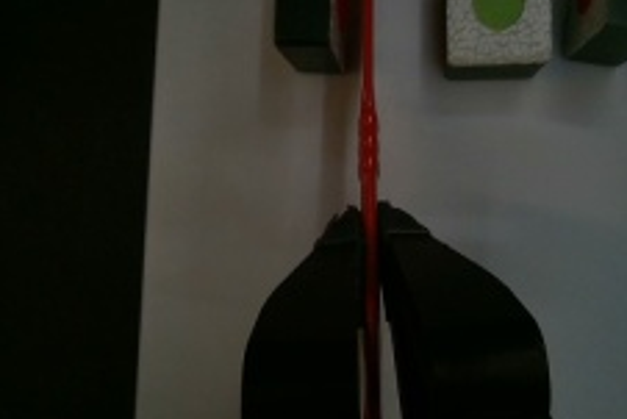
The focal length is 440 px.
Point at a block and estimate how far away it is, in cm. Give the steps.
Location: (497, 1)
Opposite edges: (448, 6), (550, 6)
Apparent size = 550 − 448 = 102 px
Actual size ≈ 3.0 cm
Distance = focal length × actual size / apparent size = 440 × 3.0 / 102 = 12.9 cm
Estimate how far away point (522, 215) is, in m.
0.151
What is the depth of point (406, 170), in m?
0.156
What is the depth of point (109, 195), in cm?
16.6
